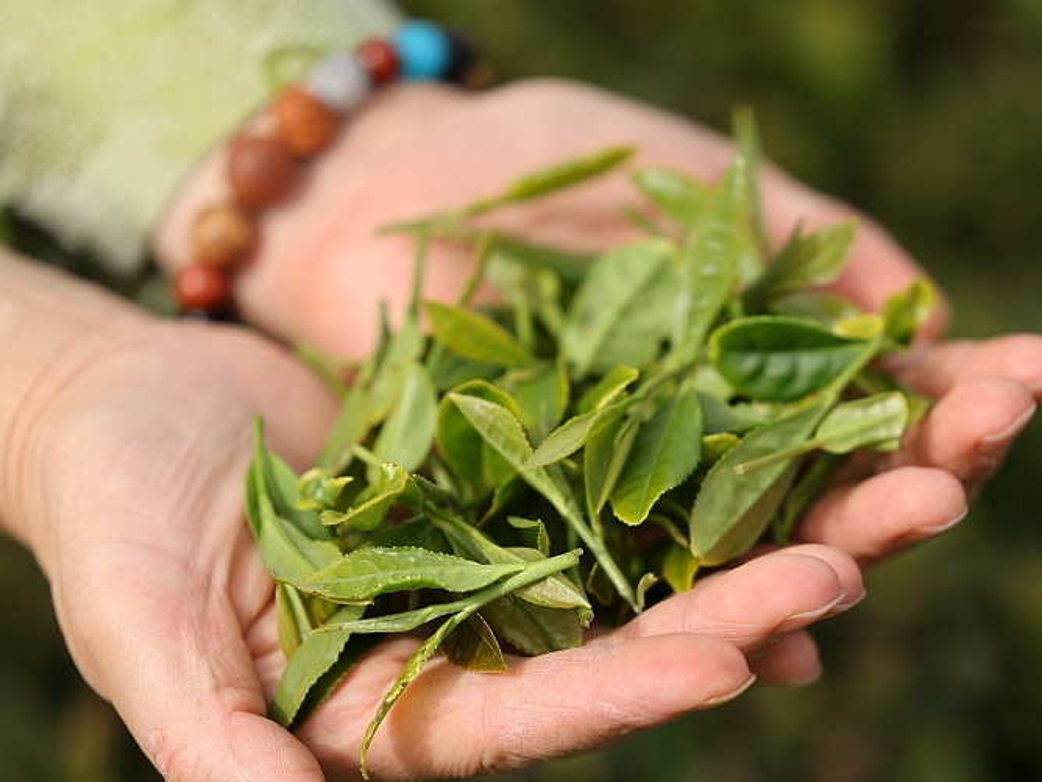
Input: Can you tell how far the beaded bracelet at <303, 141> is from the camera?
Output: The estimated depth of the beaded bracelet at <303, 141> from the camera is 13.0 in.
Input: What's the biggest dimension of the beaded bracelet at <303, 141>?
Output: The longest visible dimension of the beaded bracelet at <303, 141> is 2.6 in.
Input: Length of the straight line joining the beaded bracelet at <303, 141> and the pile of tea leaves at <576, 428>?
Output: distance from the beaded bracelet at <303, 141> to the pile of tea leaves at <576, 428> is roughly 4.3 in
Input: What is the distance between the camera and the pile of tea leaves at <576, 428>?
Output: Relative to the camera, the pile of tea leaves at <576, 428> sits at a depth of 9.9 in.
